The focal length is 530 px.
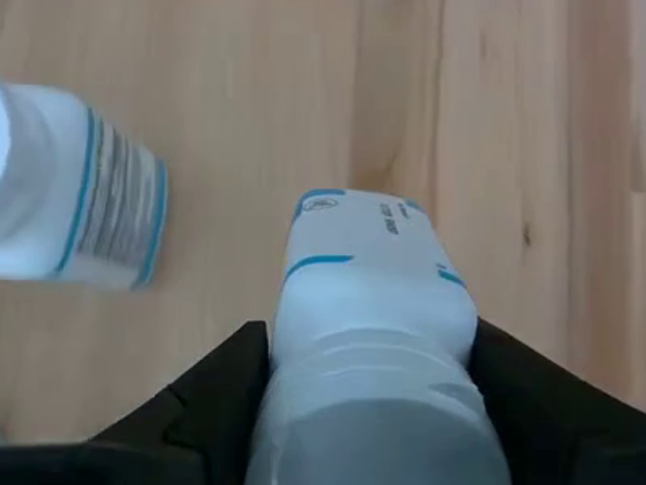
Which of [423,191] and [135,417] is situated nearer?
[135,417]

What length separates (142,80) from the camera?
0.354m

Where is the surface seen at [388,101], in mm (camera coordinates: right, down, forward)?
(40, -88, 334)

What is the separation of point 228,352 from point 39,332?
0.990 ft

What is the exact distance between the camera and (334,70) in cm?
34.1

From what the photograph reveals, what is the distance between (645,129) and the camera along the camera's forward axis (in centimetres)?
31.6

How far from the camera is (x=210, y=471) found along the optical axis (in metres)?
0.066

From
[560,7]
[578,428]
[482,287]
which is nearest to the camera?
[578,428]

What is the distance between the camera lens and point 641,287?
0.303 meters

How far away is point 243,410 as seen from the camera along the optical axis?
0.241 ft

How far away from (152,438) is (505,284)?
281 millimetres

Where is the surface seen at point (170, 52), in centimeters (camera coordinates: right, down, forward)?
(-10.4, -12.8, 35.5)

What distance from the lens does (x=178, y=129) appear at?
13.61 inches

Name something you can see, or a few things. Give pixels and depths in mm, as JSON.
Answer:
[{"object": "large all-white bottle", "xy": [371, 360], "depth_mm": 72}]

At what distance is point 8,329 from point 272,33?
10.31 inches

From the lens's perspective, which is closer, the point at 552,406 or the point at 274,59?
the point at 552,406

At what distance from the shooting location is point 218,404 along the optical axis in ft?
0.229

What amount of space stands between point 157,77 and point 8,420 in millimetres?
245
